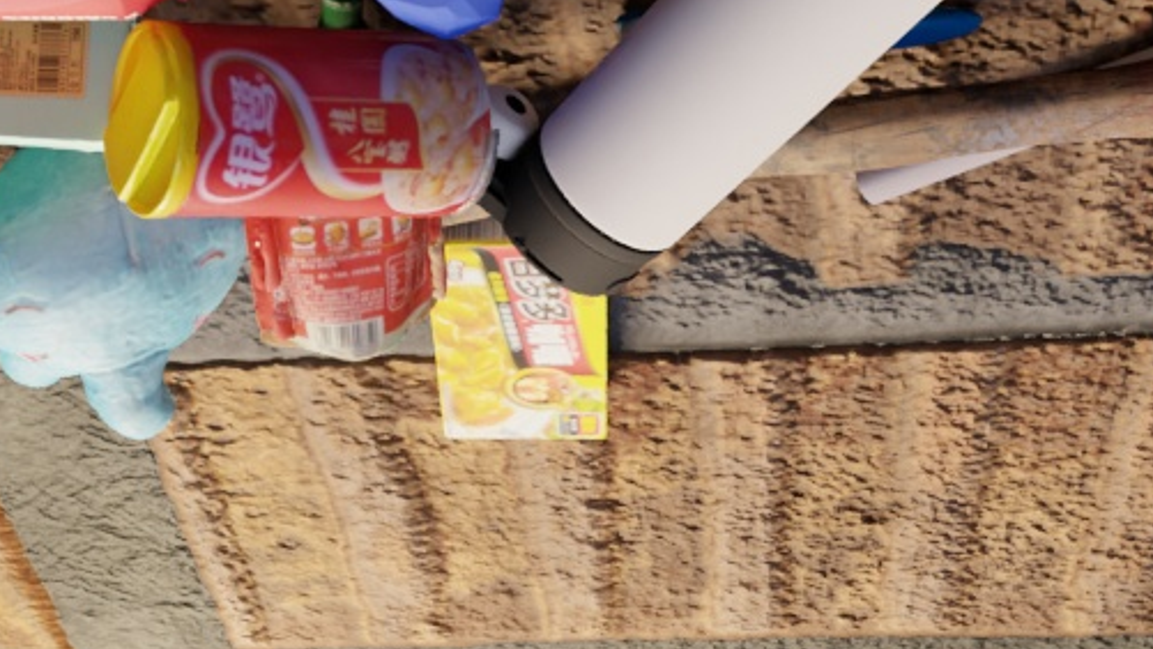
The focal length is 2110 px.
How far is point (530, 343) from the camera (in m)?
0.91
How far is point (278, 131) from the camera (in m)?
0.70
